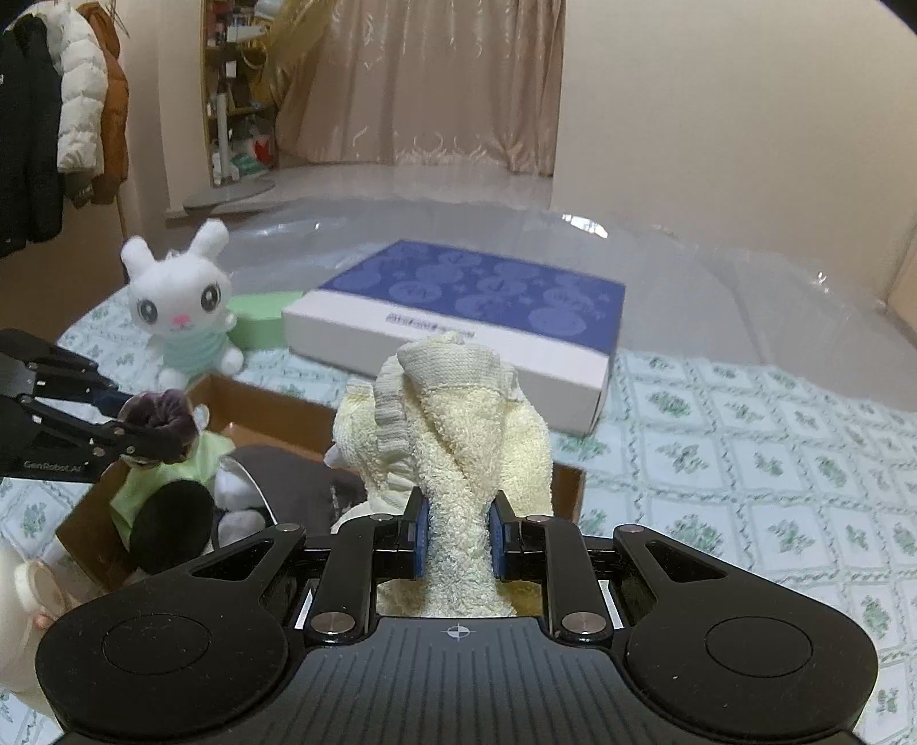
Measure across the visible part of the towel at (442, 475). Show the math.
Physical size ≈ 7.0 cm
Edge pixels: (360, 475), (551, 475)
Size in the image = 551 − 360 = 191 px
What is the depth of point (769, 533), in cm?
28.1
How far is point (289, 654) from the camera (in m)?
0.053
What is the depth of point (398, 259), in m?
0.572
